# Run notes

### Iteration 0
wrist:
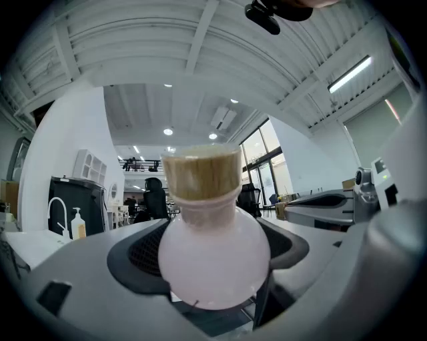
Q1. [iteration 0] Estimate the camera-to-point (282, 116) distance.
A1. 178 cm.

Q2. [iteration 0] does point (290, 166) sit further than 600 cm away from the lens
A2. No.


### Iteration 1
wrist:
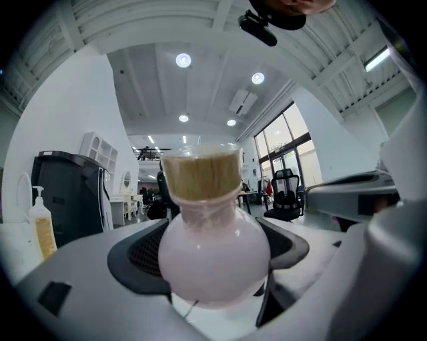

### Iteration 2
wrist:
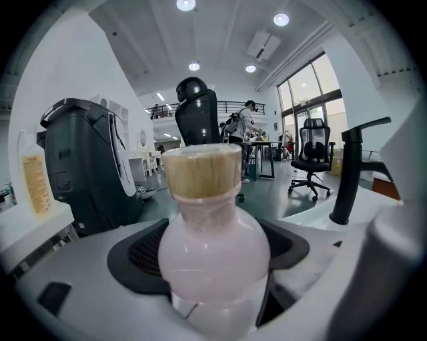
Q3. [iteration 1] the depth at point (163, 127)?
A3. 564 cm.

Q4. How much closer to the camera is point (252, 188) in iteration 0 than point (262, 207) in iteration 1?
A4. 206 cm.

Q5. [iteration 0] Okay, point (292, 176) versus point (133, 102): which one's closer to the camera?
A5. Point (292, 176).

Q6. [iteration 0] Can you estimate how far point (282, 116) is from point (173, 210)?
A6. 568 cm.

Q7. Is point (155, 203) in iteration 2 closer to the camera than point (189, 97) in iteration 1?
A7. Yes.

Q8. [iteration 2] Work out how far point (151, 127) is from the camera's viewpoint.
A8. 357 cm.

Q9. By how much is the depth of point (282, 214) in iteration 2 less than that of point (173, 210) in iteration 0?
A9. 393 cm.

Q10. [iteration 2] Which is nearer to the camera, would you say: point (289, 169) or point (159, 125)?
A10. Point (289, 169).

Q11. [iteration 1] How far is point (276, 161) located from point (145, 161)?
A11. 718 cm.

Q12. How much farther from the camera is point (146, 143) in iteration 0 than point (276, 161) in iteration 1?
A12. 111 cm.

